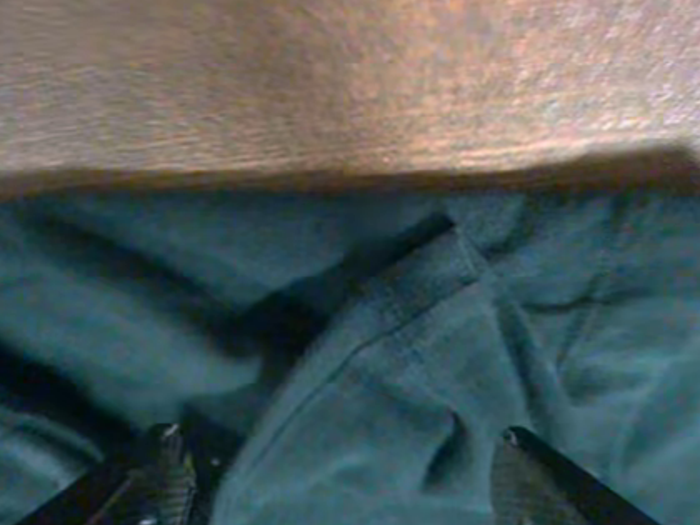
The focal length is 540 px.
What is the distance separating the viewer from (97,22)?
0.431 feet

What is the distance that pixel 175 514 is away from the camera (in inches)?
3.53

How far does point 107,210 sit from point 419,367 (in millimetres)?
94

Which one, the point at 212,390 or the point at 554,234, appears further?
the point at 212,390

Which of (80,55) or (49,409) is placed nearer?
(80,55)

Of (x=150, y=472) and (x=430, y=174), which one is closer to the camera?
(x=150, y=472)

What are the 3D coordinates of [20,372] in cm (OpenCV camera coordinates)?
(-10.3, 3.4, 16.6)

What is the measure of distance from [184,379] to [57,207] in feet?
0.197

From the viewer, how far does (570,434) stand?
147 mm

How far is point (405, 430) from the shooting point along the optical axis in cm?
14.9

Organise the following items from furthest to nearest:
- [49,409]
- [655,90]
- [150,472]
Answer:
[49,409] → [655,90] → [150,472]

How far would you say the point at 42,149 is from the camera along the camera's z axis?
0.471 ft

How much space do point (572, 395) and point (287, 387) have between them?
7.5 cm

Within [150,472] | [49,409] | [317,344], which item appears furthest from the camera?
[49,409]

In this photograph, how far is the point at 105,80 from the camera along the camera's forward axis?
0.136 m

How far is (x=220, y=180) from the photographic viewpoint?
0.140 metres

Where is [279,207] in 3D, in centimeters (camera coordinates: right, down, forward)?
(-1.8, -1.4, 13.9)

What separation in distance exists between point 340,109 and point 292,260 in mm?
41

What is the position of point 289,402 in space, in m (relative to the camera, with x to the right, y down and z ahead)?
(-0.017, 0.038, 0.148)

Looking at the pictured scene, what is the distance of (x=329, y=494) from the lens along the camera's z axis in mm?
160

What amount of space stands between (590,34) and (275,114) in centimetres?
7.4

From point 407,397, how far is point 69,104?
118mm

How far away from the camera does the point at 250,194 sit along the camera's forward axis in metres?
0.139
